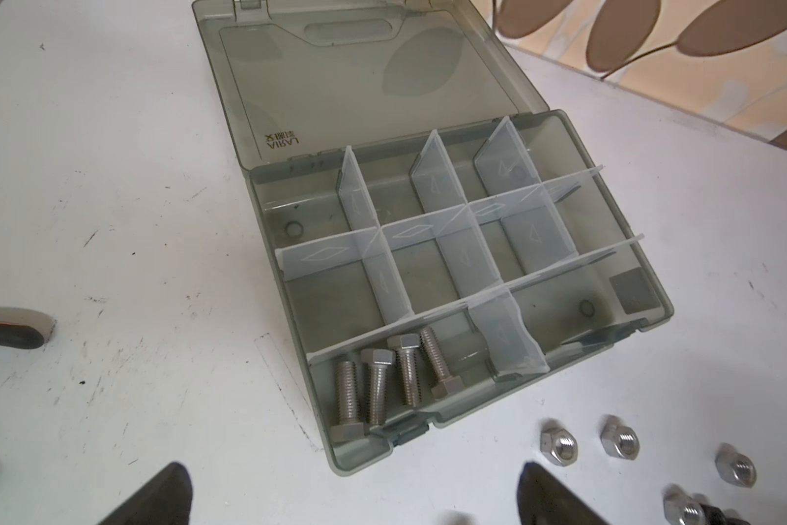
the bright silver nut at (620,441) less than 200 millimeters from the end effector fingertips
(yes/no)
no
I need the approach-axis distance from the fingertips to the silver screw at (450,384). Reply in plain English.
The along-axis distance from the fingertips to the silver screw at (450,384) works out to 120 millimeters.
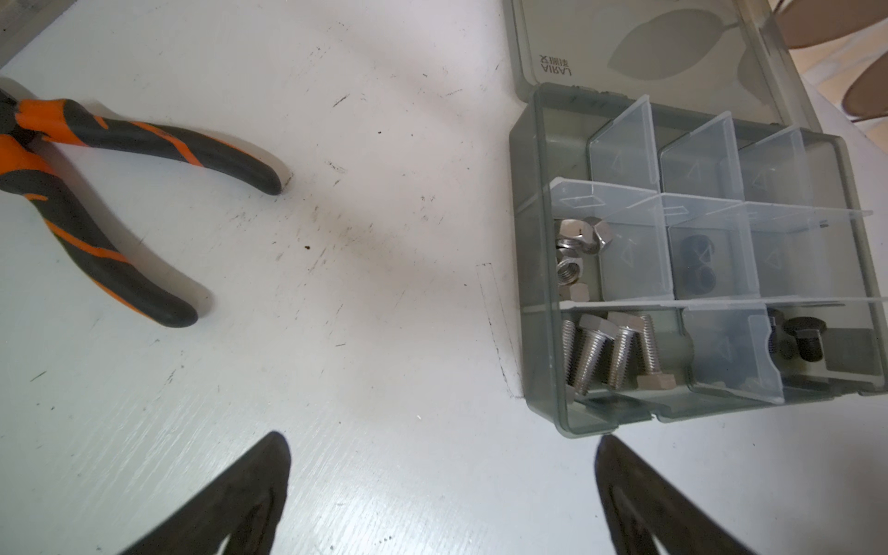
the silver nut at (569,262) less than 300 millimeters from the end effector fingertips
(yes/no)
yes
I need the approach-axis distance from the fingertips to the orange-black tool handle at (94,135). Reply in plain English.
The along-axis distance from the fingertips to the orange-black tool handle at (94,135) works out to 108 millimeters.
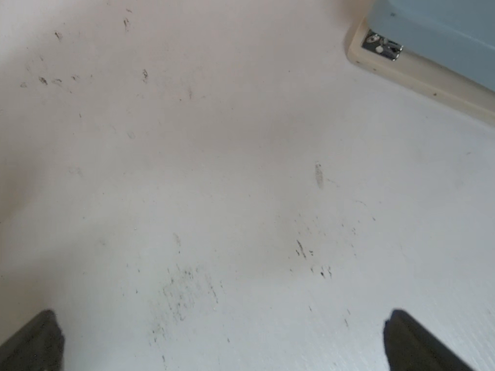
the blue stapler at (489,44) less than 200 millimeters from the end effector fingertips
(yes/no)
yes
